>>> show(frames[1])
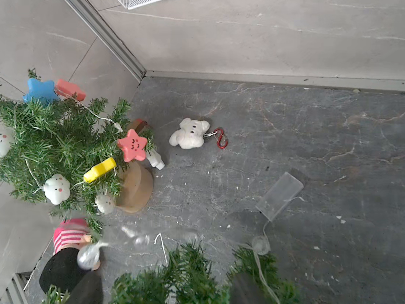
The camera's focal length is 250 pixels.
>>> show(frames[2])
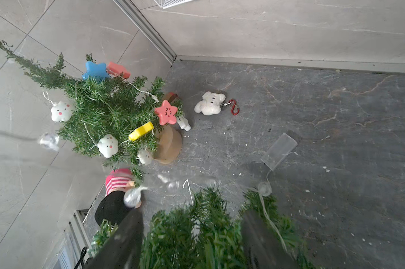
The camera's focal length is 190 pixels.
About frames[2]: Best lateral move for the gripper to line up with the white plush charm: left.
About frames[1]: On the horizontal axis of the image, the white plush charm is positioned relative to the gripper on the left.
